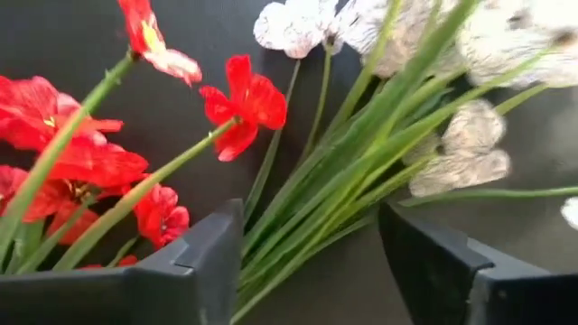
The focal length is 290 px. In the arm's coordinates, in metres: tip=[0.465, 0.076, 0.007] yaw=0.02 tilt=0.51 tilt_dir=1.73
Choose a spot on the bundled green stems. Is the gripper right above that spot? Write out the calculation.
Bundled green stems: pixel (334, 181)
Going straight down, the gripper lands at: (324, 213)
Gap right in the image ≈ 0.003 m
Gap up in the image ≈ 0.011 m
Image right, in the arm's axes = (cos(yaw), sin(yaw)) = (cos(0.02), sin(0.02)) = (1.000, 0.020)
Image up, in the arm's axes = (-sin(yaw), cos(yaw)) = (-0.020, 1.000)
Move = gap right × image right + gap up × image up = 0.003 × (1.000, 0.020) + 0.011 × (-0.020, 1.000) = (0.003, 0.011) m
Goal = tip + move = (0.465, 0.076) + (0.003, 0.011) = (0.468, 0.087) m
Length of the move = √(0.003² + 0.011²) = 0.011 m
Lined up (within 0.02 m)? 0.011 < 0.02, so yes
